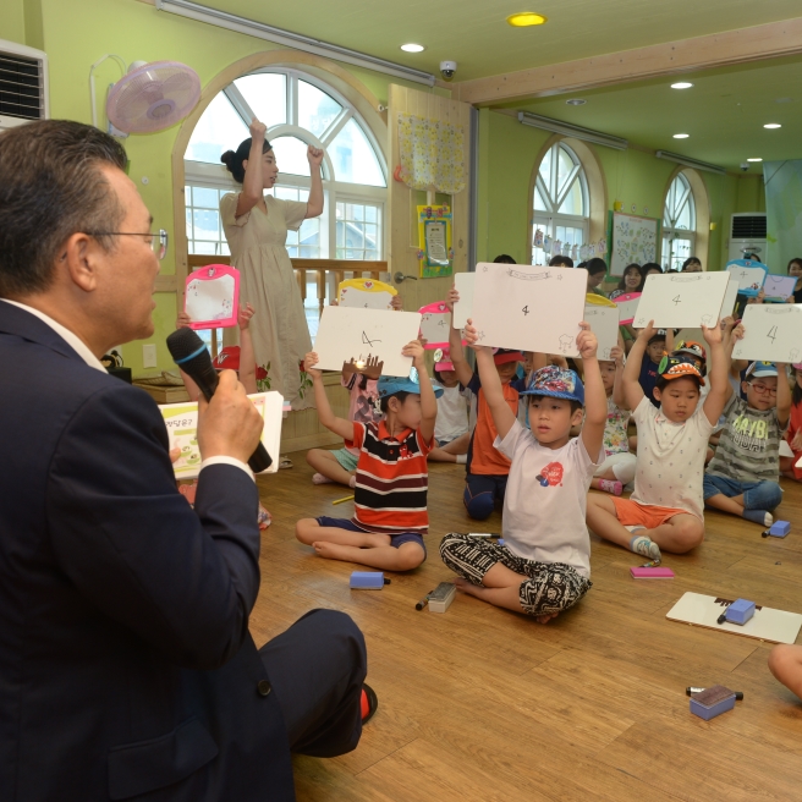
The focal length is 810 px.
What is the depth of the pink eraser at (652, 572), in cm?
303.3
